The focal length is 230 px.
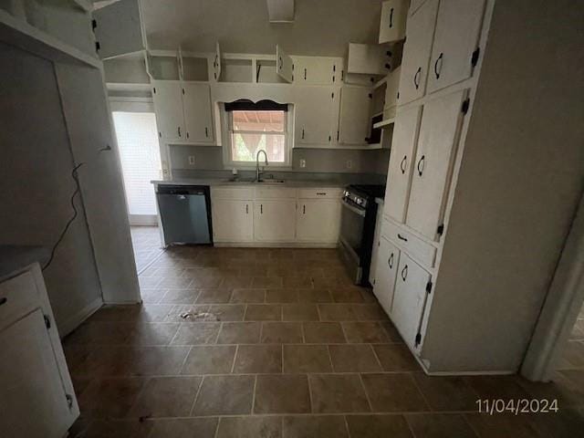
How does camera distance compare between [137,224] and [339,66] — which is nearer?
[339,66]

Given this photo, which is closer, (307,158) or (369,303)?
(369,303)

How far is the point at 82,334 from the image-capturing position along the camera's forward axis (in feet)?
5.63

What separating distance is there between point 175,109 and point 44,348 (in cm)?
314

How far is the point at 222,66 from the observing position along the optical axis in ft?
10.6

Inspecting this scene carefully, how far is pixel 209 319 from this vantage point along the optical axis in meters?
1.89

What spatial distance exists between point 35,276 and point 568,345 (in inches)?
129

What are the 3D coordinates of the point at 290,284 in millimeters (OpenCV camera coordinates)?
(-15, 698, 2434)

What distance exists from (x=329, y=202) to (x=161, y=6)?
3081mm

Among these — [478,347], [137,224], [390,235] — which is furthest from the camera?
[137,224]

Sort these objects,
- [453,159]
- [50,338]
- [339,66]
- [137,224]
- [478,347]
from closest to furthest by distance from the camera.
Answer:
[50,338] < [453,159] < [478,347] < [339,66] < [137,224]

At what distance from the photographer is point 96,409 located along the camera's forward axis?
1.21 m

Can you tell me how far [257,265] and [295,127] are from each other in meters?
2.02

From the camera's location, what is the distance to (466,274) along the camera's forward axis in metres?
1.28

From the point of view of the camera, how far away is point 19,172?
1405 mm

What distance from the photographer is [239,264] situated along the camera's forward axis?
9.41ft

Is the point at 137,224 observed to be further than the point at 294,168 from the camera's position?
Yes

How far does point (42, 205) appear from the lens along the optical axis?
1537mm

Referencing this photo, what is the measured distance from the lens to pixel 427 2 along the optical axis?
1.39 metres

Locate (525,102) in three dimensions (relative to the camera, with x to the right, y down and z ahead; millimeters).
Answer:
(1080, -539, 1054)

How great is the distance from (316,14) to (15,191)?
3.26m

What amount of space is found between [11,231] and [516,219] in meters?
2.87

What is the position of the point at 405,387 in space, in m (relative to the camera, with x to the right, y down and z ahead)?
(0.68, 1.01, 1.36)
